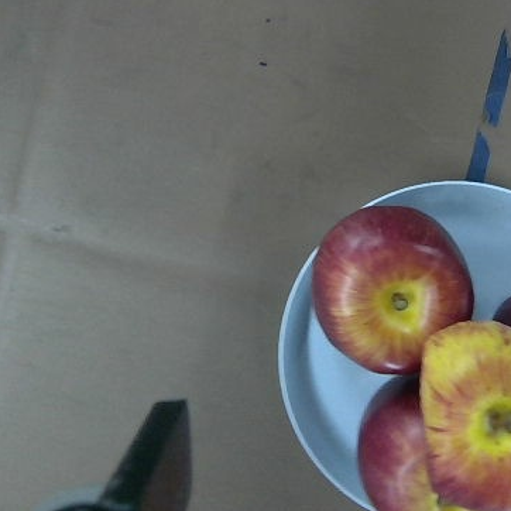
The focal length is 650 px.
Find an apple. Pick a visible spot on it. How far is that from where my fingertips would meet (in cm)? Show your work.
Where the fingertips would meet: at (387, 417), depth ≈ 16.0 cm
Apple: at (393, 281), depth ≈ 28.6 cm
Ahead = object depth - fingertip depth = 28.6 - 16.0 = 12.6 cm
Right of the fingertips ≈ 1.1 cm
Down from the fingertips ≈ -1.2 cm
Distance = √(ahead² + right² + down²) = √(12.6² + 1.1² + (-1.2)²) = 12.7 cm
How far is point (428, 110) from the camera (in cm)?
35.6
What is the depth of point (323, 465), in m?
0.337
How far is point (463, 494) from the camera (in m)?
0.237
